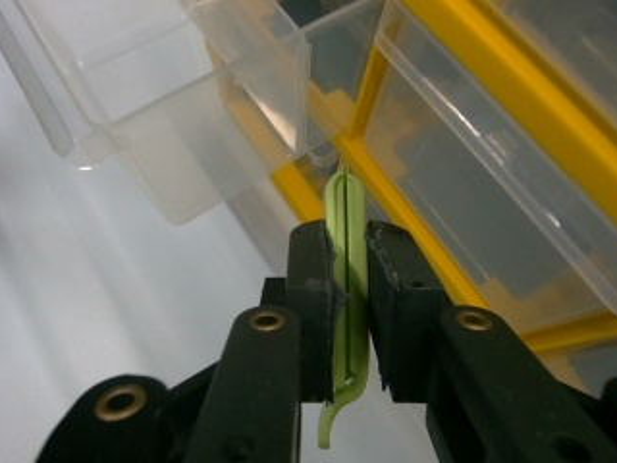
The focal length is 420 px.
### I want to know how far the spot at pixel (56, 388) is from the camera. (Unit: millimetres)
263 millimetres

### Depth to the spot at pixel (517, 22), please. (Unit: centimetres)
10.7 centimetres

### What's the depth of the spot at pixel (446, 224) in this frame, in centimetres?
17.9 centimetres

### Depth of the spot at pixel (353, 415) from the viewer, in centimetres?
26.9 centimetres

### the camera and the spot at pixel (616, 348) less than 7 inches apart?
Yes

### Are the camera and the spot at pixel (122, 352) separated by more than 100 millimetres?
Yes

